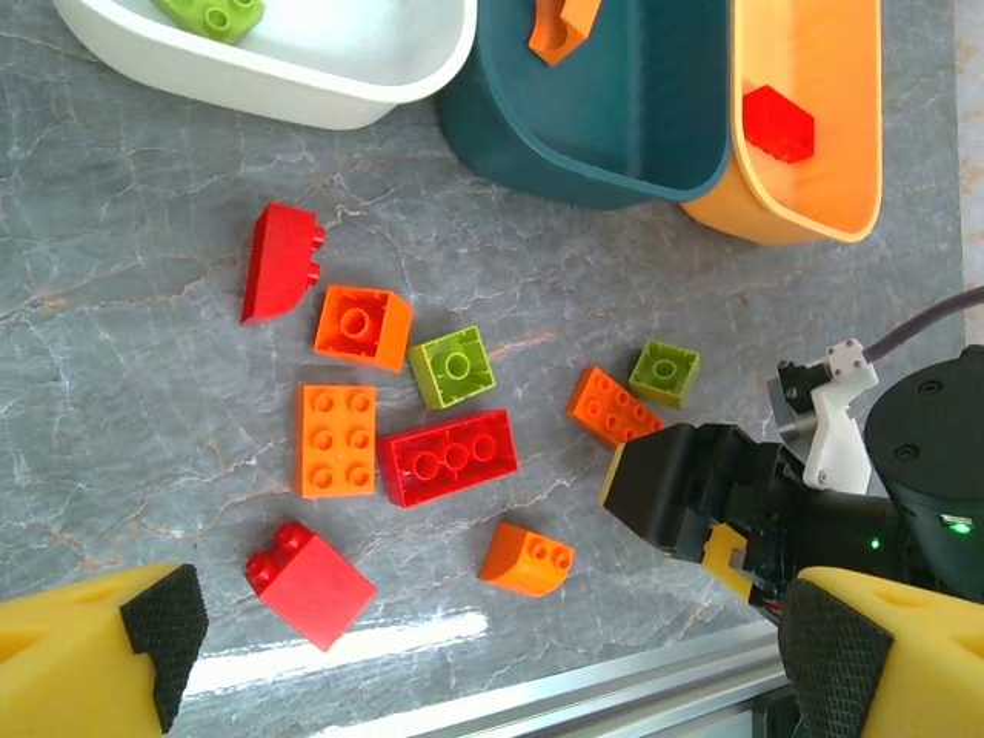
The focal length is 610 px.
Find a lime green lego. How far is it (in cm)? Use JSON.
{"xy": [449, 365], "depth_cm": 30.0}
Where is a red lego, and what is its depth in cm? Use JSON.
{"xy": [302, 580], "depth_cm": 23.9}
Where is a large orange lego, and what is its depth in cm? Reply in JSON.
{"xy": [335, 415], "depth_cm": 26.1}
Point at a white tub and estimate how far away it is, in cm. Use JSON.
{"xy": [402, 60], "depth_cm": 29.2}
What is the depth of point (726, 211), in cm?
37.1
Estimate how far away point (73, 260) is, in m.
0.23
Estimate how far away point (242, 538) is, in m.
0.26
